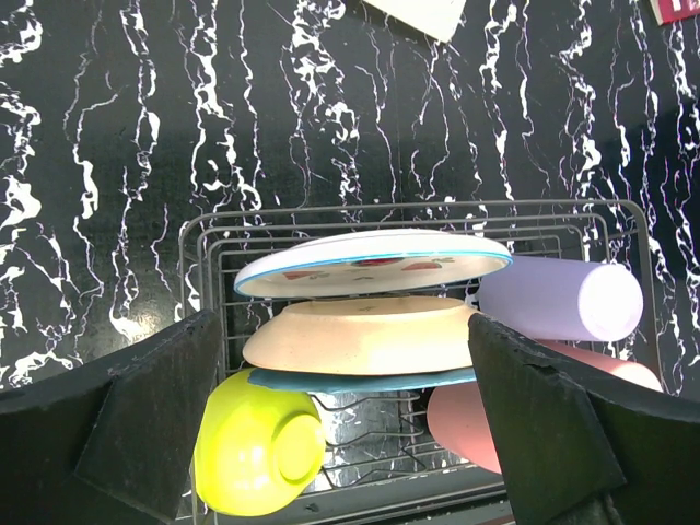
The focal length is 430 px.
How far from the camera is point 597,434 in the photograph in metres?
0.074

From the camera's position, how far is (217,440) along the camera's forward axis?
0.293 meters

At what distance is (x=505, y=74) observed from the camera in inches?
19.49

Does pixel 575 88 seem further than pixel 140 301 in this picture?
Yes

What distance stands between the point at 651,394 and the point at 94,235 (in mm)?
416

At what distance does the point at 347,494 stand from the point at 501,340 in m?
0.366

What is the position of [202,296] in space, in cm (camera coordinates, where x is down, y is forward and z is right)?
(2.8, 39.3, -13.7)

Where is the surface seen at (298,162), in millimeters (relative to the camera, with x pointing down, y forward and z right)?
(-104, 428, -54)

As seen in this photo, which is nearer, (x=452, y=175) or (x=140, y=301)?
(x=140, y=301)

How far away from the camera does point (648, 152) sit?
540mm

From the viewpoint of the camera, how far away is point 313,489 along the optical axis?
1.349 ft

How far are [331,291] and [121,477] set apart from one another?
1.094 ft

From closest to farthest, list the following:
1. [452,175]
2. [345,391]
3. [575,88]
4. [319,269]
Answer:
[345,391], [319,269], [452,175], [575,88]

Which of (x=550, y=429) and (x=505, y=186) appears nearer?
(x=550, y=429)

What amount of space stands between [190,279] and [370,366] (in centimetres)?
23.7

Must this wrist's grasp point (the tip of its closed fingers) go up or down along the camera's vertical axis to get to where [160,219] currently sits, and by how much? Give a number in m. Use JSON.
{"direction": "up", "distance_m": 0.063}

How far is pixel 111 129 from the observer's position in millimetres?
387

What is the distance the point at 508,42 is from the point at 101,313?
0.524 m

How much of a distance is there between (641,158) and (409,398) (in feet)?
1.395

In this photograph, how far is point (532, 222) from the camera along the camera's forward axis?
490 mm

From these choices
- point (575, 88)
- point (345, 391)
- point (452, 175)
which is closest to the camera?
point (345, 391)

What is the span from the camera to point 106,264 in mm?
379

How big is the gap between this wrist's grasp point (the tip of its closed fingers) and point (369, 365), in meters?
0.084

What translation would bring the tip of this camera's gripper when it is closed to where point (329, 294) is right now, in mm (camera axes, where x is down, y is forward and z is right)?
(8, 268, -19)

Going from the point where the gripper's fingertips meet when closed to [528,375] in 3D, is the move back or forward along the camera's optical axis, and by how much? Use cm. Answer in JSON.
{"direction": "back", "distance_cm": 4.7}

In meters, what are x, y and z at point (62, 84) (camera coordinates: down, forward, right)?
(-0.164, 0.380, -0.260)

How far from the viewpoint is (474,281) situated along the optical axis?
46.4cm
